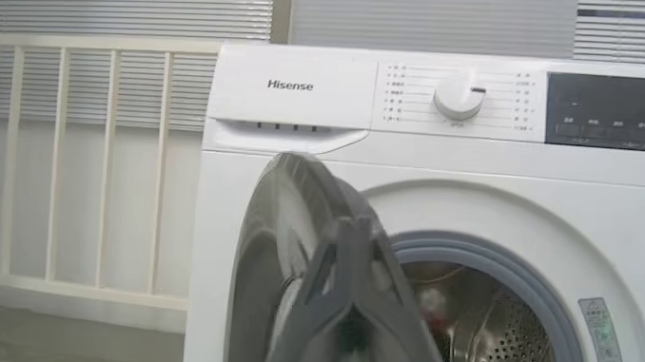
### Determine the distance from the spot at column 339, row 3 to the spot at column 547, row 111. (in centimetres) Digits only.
100.1

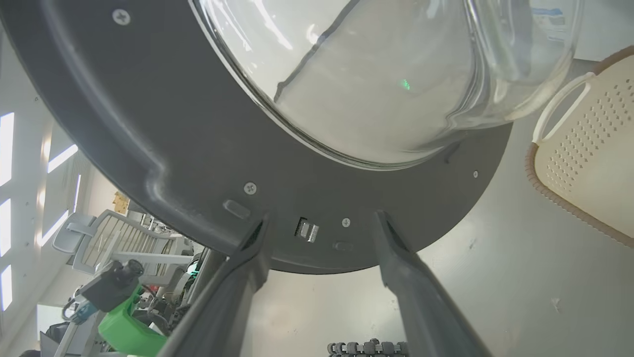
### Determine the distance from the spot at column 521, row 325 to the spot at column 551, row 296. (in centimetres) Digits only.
7.3

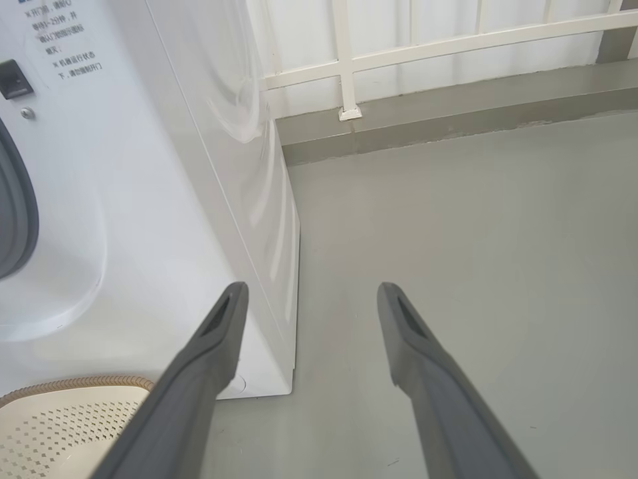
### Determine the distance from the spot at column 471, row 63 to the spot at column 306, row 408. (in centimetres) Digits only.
123.0

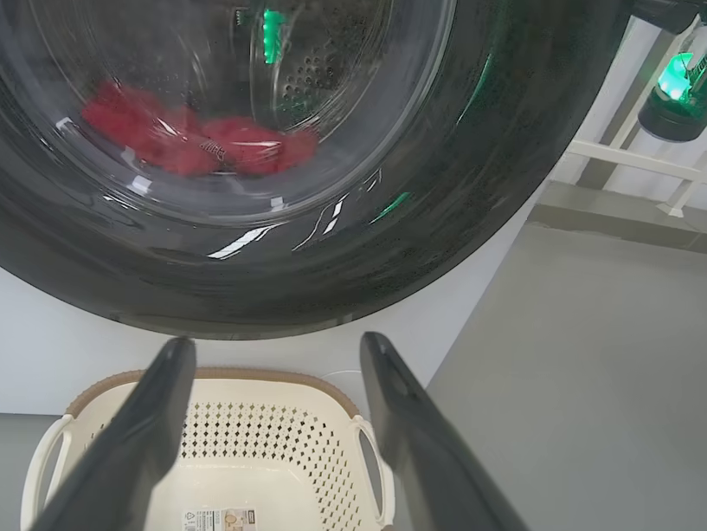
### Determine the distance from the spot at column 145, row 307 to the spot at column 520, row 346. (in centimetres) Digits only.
75.0

